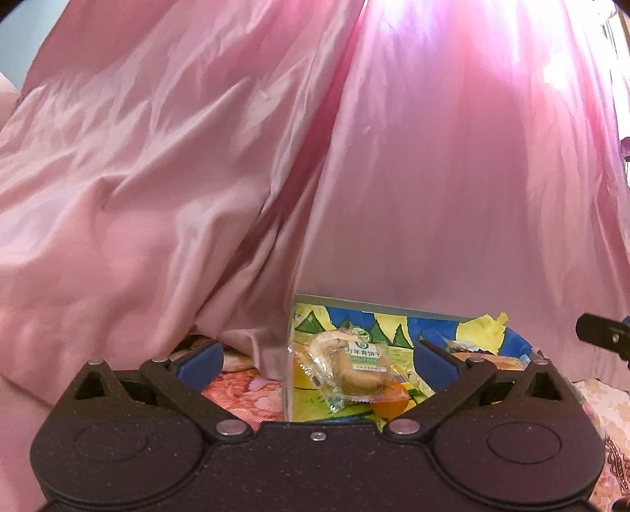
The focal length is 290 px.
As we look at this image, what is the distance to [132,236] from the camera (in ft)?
0.74

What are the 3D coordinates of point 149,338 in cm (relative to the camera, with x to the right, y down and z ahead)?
(-12.4, 4.9, 18.6)

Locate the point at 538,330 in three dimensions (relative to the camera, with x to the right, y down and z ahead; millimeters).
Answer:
(495, 132, 520)

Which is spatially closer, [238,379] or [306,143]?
[238,379]

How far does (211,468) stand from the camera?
4.2 centimetres

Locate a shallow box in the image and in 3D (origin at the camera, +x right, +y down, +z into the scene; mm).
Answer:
(376, 309), at (87, 58, 438)

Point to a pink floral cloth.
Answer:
(244, 390)

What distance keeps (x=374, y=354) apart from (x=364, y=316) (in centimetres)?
18.8

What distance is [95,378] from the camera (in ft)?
0.23

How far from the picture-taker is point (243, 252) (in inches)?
13.89

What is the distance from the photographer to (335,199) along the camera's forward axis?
0.38 metres

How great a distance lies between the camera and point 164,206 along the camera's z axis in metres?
0.29

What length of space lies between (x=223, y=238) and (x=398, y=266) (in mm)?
272

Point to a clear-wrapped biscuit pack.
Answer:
(353, 364)

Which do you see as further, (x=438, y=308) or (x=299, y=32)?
(x=438, y=308)

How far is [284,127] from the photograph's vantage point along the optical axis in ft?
1.25

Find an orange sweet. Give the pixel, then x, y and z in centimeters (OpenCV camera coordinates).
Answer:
(391, 401), at (6.0, 10.7, 22.1)

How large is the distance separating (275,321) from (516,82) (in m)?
0.70

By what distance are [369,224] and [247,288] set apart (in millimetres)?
192

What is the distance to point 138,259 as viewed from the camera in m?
0.21
